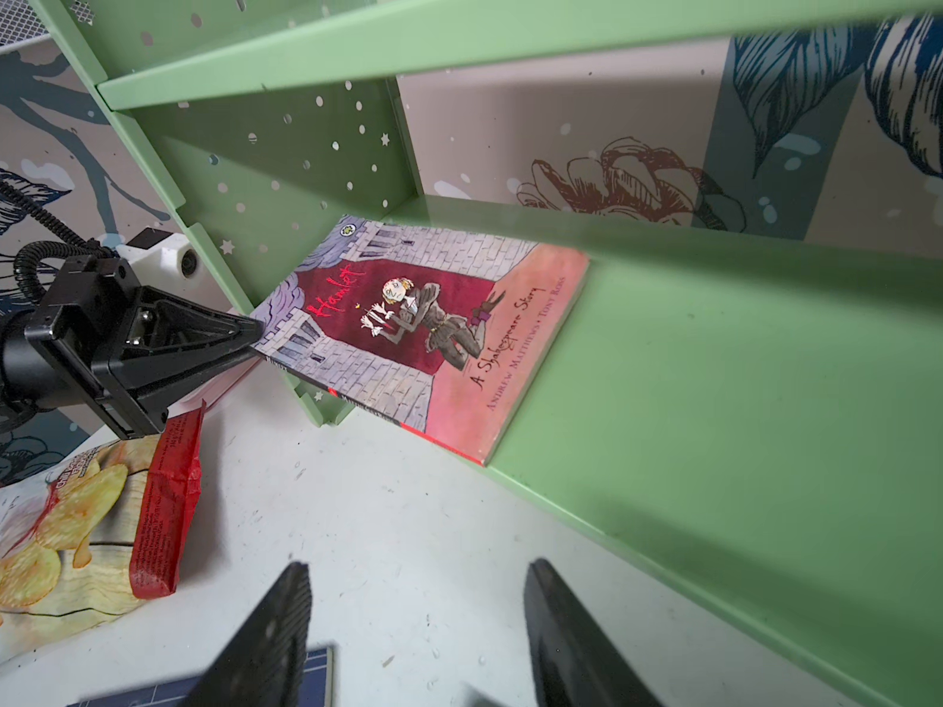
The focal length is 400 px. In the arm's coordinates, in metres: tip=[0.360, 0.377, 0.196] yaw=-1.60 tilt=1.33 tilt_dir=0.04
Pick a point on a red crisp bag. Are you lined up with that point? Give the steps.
Red crisp bag: at (35, 555)
Where the gripper would land if lowered vertically: (460, 651)
Offset right in the picture ≈ -0.325 m
Offset up in the picture ≈ 0.089 m
Picture right, in the arm's axes = (cos(yaw), sin(yaw)) = (cos(-1.60), sin(-1.60)) = (-0.029, -1.000)
Picture up, in the arm's axes = (-sin(yaw), cos(yaw)) = (1.000, -0.029)
Move = offset right * picture right + offset up * picture up = -0.325 * (-0.029, -1.000) + 0.089 * (1.000, -0.029) = (0.098, 0.322) m
Goal = tip + move = (0.360, 0.377) + (0.098, 0.322) = (0.458, 0.699) m
Length of the move = sqrt(0.098^2 + 0.322^2) = 0.337 m
Lined up (within 0.02 m)? 0.337 >= 0.02, so no
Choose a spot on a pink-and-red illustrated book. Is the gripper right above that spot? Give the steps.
Pink-and-red illustrated book: at (423, 333)
Where the gripper would land if lowered vertically: (460, 651)
Offset right in the picture ≈ -0.009 m
Offset up in the picture ≈ 0.141 m
Picture right, in the arm's axes = (cos(yaw), sin(yaw)) = (cos(-1.60), sin(-1.60)) = (-0.029, -1.000)
Picture up, in the arm's axes = (-sin(yaw), cos(yaw)) = (1.000, -0.029)
Move = offset right * picture right + offset up * picture up = -0.009 * (-0.029, -1.000) + 0.141 * (1.000, -0.029) = (0.141, 0.005) m
Goal = tip + move = (0.360, 0.377) + (0.141, 0.005) = (0.501, 0.382) m
Length of the move = sqrt(0.141^2 + 0.005^2) = 0.141 m
Lined up (within 0.02 m)? 0.141 >= 0.02, so no
